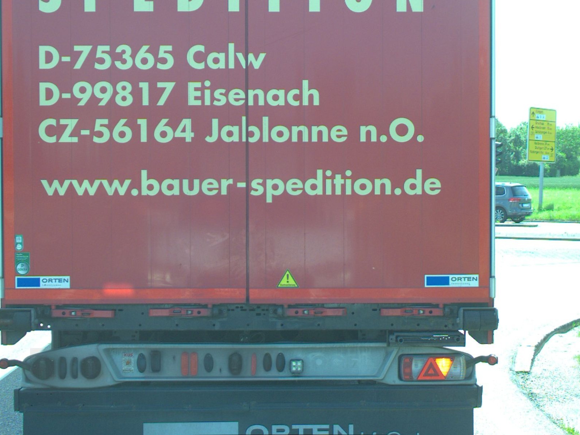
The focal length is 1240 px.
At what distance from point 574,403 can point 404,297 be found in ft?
12.0

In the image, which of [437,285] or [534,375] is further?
[534,375]

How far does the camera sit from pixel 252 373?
21.4 feet

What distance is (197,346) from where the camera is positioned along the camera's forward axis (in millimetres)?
8566

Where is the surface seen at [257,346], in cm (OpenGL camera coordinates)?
(-23, -88, -854)

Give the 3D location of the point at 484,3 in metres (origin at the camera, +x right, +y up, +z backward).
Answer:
(0.95, 1.04, -6.10)

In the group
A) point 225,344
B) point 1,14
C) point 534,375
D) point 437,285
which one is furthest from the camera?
point 534,375

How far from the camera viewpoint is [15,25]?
628 cm

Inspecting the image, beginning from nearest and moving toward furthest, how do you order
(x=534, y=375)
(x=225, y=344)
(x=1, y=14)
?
(x=1, y=14), (x=225, y=344), (x=534, y=375)

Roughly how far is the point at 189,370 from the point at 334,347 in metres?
2.11

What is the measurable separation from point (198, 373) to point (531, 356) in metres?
5.36

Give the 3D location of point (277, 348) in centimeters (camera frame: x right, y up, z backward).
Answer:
(-8, -89, -852)

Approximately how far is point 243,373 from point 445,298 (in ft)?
3.70

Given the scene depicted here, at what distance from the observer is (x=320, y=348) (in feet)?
28.0

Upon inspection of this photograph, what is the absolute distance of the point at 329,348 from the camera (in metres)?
8.52

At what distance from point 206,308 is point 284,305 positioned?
42 centimetres

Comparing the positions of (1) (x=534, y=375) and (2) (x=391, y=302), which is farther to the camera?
(1) (x=534, y=375)

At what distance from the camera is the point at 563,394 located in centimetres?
983

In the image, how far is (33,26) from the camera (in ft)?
20.5

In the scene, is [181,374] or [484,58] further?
[181,374]

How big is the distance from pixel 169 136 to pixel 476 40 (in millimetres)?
1640

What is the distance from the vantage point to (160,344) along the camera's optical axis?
22.9ft

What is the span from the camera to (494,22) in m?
6.27
